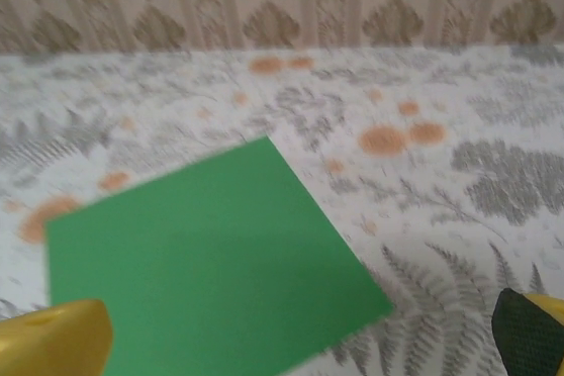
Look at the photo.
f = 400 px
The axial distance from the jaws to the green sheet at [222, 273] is 14.4 cm.
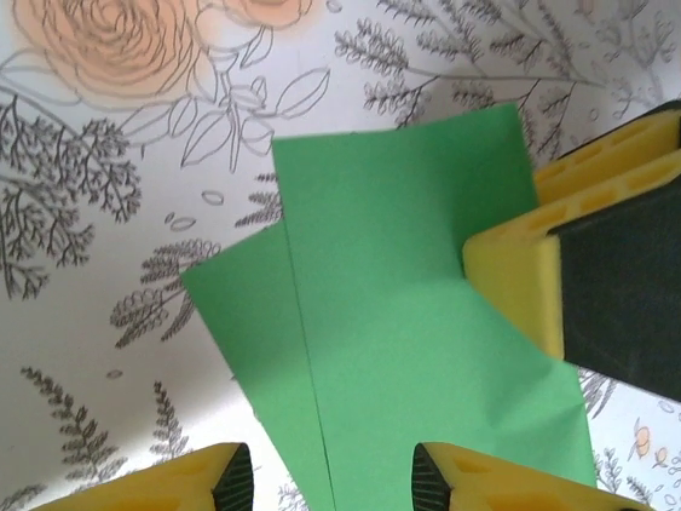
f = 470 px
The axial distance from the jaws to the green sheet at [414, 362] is 5.6 cm.
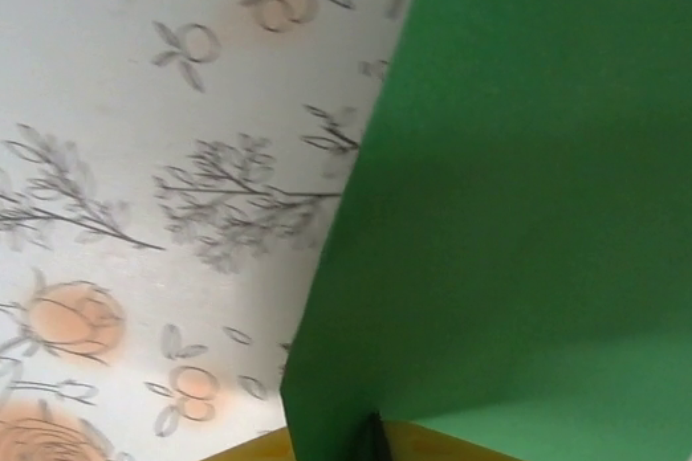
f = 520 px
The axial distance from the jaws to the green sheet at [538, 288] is 1.2 cm.
